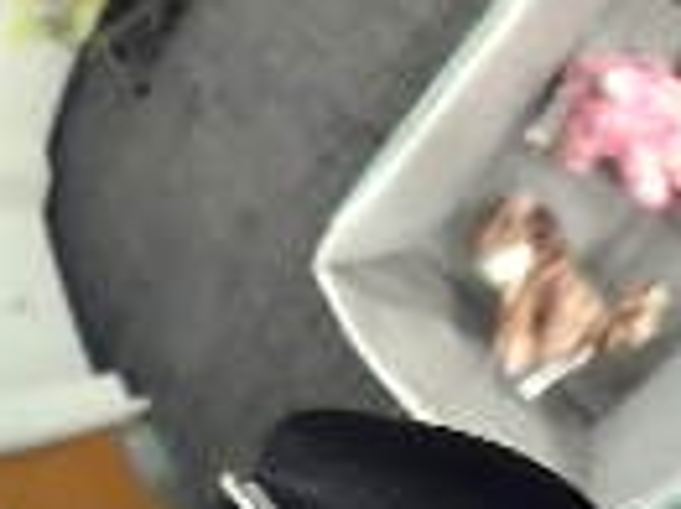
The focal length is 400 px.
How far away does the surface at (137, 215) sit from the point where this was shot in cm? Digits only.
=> 185
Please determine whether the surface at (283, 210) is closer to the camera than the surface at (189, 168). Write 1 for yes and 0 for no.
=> 1
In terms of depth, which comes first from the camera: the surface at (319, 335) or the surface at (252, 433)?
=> surface at (319, 335)
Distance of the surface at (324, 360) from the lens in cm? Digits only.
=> 137
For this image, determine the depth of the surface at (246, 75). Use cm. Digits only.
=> 141
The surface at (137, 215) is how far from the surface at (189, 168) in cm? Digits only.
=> 46
